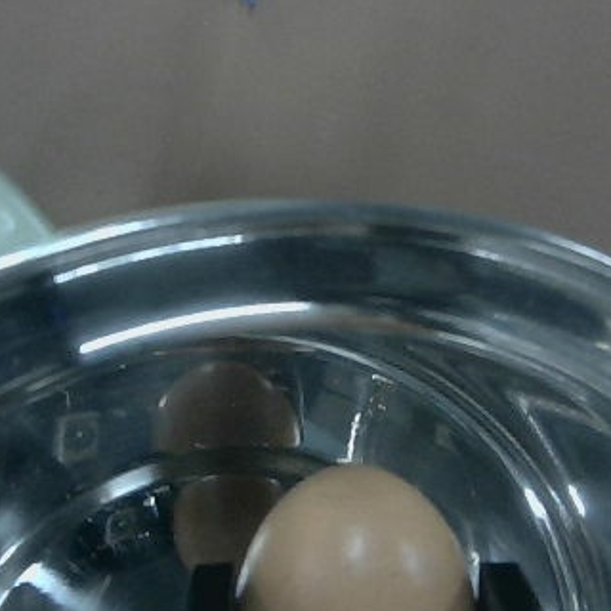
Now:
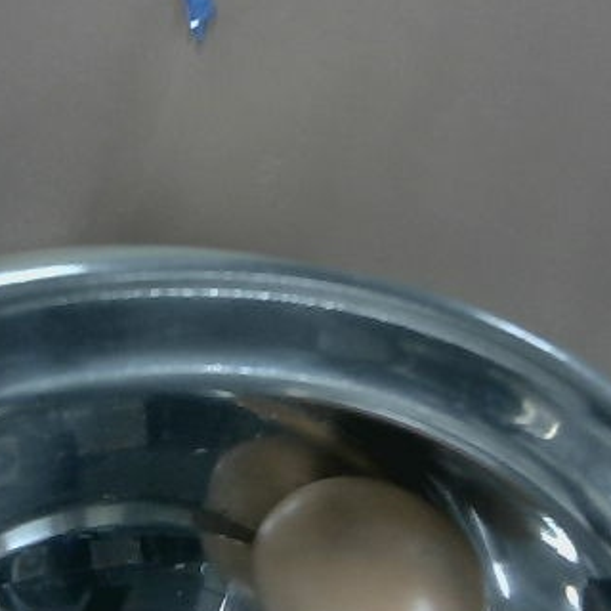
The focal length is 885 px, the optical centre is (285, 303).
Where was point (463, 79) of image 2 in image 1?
[512, 21]
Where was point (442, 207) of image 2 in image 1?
[499, 150]
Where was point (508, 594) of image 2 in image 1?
[586, 510]
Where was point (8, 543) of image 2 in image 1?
[110, 493]
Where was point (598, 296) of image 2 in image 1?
out of view
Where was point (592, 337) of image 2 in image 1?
out of view
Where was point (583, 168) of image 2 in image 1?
out of view
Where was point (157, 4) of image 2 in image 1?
out of view
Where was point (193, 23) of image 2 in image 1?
out of view
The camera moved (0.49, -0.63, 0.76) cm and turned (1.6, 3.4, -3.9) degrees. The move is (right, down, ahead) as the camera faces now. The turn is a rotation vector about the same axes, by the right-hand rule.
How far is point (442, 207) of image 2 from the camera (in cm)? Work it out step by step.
In image 1: (499, 150)
Lens distortion: small
Without the rotation = (499, 150) rotated by (-1.6, -3.4, 3.9) degrees = (452, 190)
Parallax in y = 190 - 207 = -17 px
Pixels from centre = 190 - 303 = -113 px
Depth = (focal length * move down - pixels from centre * move ahead) / parallax = (885 * (-0.63) - (-113) * 0.76) / (-17) = (-557.55 - (-85.88)) / (-17) = -471.67 / (-17) = 27.7 cm
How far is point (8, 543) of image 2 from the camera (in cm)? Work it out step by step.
In image 1: (110, 493)
Lens distortion: small
Without the rotation = (110, 493) rotated by (-1.6, -3.4, 3.9) degrees = (40, 507)
Parallax in y = 507 - 543 = -36 px
Pixels from centre = 507 - 303 = 204 px
Depth = (focal length * move down - pixels from centre * move ahead) / parallax = (885 * (-0.63) - 204 * 0.76) / (-36) = (-557.55 - 155.04) / (-36) = -712.59 / (-36) = 19.8 cm
